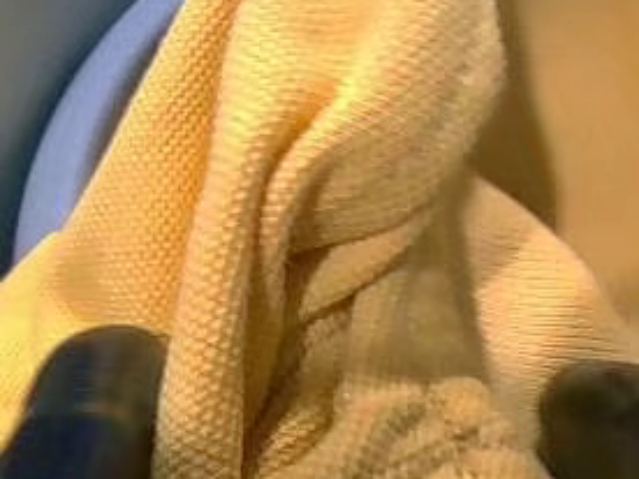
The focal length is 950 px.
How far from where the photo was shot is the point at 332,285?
8.8 cm

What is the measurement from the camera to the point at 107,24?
0.289 metres

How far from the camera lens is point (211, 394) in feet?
0.245

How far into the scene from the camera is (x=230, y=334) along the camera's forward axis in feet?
0.251

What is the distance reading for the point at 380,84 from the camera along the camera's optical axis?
0.082m

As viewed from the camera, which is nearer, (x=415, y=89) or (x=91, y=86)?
(x=415, y=89)

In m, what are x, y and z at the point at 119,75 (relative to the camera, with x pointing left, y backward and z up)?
(0.055, -0.259, 0.044)

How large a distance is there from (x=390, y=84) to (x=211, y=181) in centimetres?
1.8

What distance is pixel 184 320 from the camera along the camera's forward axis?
7.7 cm

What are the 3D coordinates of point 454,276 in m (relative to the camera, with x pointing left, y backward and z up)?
(-0.014, -0.101, -0.004)

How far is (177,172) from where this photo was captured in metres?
0.098

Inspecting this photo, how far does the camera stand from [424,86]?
0.271 feet

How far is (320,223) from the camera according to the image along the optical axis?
0.086 meters

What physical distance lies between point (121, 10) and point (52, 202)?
9.0cm

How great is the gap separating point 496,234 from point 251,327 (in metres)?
0.039

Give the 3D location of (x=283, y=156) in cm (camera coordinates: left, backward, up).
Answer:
(0.3, -8.3, 0.7)

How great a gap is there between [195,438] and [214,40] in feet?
0.145

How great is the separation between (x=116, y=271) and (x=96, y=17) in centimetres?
19.8

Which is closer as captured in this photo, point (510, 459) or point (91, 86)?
point (510, 459)

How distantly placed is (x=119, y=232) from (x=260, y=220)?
2.6 cm

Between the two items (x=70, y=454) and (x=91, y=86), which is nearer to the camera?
(x=70, y=454)
